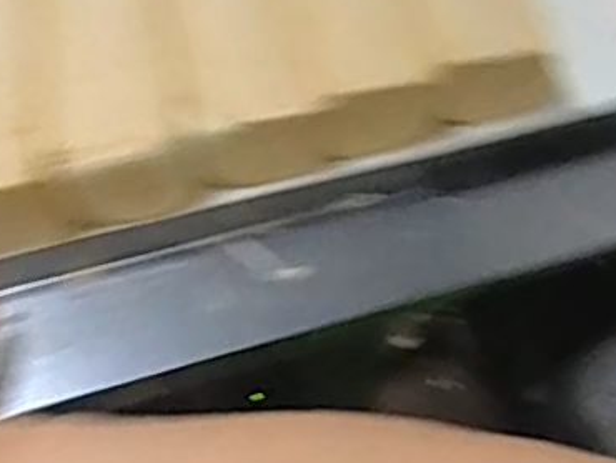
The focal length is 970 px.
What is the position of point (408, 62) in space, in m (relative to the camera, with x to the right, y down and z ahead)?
(0.059, -0.100, 0.565)

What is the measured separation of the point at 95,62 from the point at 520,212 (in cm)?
26.3

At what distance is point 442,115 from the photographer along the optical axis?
0.58 m

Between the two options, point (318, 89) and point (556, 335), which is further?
point (556, 335)

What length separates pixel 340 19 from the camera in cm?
59.4

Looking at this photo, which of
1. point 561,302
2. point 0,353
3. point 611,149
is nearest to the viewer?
point 0,353

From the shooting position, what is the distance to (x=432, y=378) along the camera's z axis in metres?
0.69

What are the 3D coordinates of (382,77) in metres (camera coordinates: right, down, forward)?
(0.043, -0.089, 0.554)

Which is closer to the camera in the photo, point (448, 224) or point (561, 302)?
point (448, 224)

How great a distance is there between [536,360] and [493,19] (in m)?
0.24

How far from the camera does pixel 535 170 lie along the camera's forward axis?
553mm

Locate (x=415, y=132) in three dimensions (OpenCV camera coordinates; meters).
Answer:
(0.066, -0.061, 0.590)

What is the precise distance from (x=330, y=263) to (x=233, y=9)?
0.588 ft

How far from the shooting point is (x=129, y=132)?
547mm

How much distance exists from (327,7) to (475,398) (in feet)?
0.96

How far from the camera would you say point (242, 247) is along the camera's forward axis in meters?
0.55

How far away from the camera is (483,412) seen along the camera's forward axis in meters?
0.68

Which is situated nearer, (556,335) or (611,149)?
(611,149)

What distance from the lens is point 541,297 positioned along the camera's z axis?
0.66 metres

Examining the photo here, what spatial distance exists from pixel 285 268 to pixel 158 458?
0.567ft

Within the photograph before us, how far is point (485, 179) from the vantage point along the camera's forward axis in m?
0.55

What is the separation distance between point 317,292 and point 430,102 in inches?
5.53

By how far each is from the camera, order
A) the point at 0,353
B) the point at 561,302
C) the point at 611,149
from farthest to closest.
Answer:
the point at 561,302
the point at 611,149
the point at 0,353
